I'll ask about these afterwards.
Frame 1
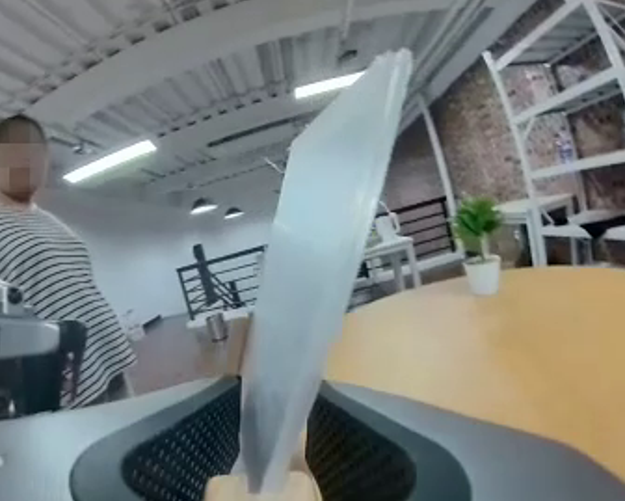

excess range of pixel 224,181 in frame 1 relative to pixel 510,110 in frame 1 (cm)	293
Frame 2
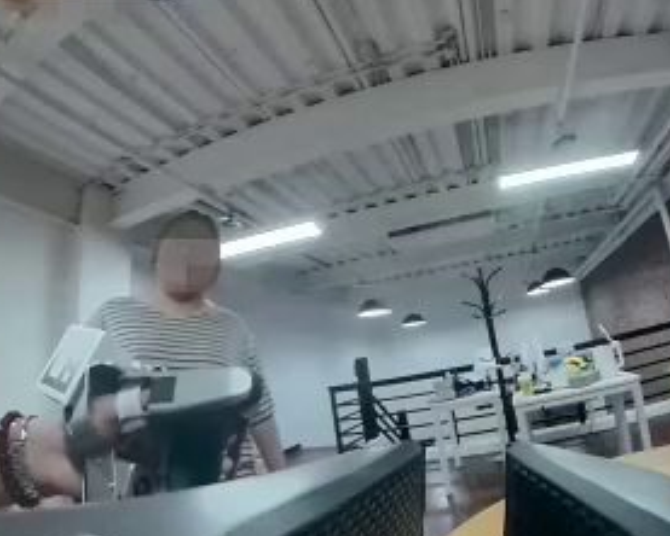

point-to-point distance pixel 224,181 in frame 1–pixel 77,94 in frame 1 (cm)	295
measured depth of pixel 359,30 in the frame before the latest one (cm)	269
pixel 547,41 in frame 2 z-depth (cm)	197
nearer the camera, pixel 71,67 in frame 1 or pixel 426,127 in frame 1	pixel 71,67 in frame 1
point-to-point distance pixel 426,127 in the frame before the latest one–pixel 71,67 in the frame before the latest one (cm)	477
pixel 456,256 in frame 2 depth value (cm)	471
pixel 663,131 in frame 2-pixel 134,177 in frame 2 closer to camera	pixel 663,131 in frame 2
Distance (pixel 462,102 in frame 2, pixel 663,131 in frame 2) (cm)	189
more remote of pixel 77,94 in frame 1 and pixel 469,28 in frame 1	pixel 469,28 in frame 1
